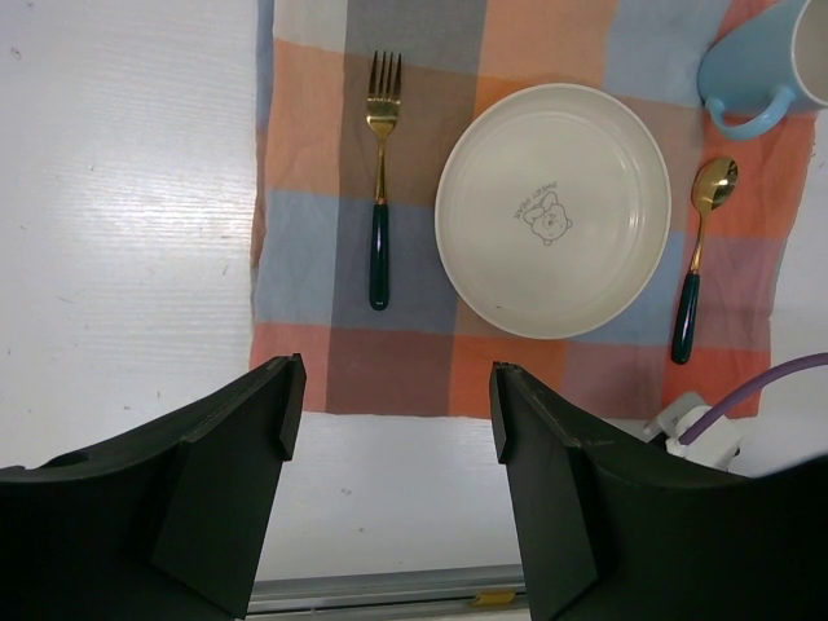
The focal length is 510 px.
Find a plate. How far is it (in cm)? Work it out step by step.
Position in the image: (553, 214)
Opposite edges: (553, 84), (553, 338)
Size in pixels = 338 − 84 = 254 px
True size ≈ 19.8 cm
Depth = focal length × true size / size in pixels = 510 × 19.8 / 254 = 39.8 cm
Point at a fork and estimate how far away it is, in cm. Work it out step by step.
Position in the image: (386, 71)
Opposite edges: (371, 307), (386, 53)
Size in pixels = √((386 − 371)² + (307 − 53)²) = 254 px
True size ≈ 18.8 cm
Depth = focal length × true size / size in pixels = 510 × 18.8 / 254 = 37.7 cm
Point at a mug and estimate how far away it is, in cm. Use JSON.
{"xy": [766, 71], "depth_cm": 35.1}
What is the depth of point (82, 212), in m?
0.360
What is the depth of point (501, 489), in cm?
46.8
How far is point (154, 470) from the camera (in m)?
0.073
